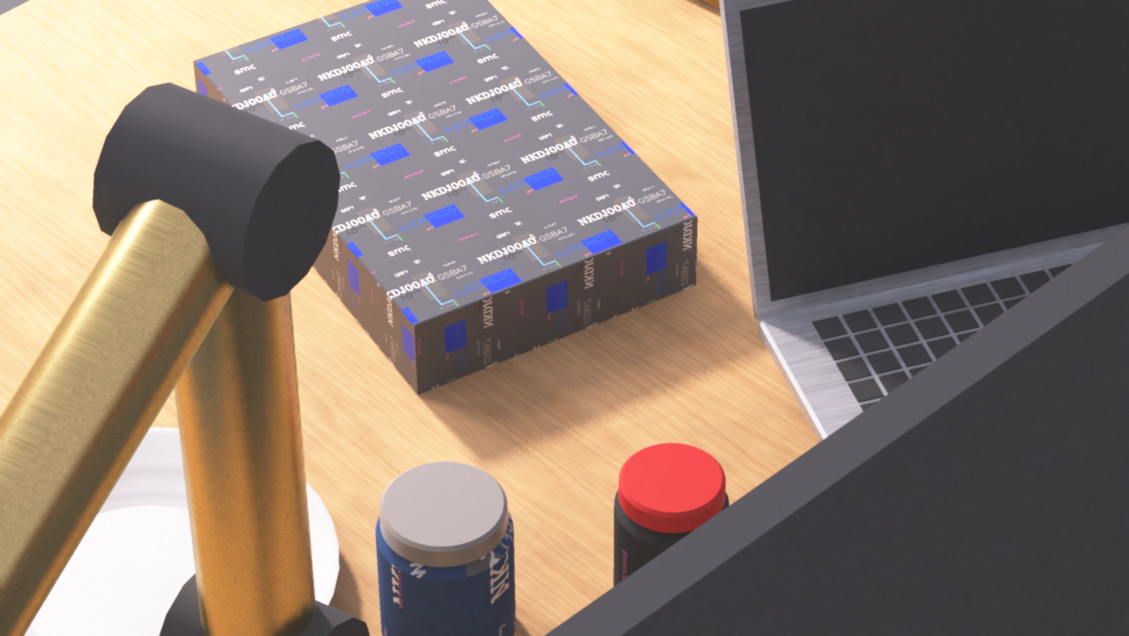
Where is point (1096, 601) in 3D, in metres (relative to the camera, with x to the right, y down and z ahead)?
(0.247, 0.132, 1.533)

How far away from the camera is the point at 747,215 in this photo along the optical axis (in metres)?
1.93

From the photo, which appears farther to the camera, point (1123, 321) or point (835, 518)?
point (1123, 321)

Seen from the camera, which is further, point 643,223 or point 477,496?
point 643,223

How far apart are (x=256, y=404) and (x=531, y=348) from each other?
0.49 metres

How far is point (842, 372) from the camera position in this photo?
1.91 metres

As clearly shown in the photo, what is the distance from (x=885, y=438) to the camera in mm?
1315

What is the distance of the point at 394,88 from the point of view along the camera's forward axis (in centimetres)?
205.0

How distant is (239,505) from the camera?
150.8 centimetres

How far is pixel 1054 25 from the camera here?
194.7cm

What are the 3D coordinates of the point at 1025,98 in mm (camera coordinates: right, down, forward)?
(273, -130, 1956)

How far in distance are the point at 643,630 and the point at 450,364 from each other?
0.69 m

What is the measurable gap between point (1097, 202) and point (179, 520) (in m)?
0.59

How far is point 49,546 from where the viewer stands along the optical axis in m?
1.34

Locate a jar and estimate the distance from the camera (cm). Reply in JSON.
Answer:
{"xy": [445, 554], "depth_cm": 169.3}

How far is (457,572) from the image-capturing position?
1.70 m

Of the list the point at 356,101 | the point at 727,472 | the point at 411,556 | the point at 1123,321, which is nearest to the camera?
the point at 1123,321

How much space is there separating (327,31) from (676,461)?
496 mm
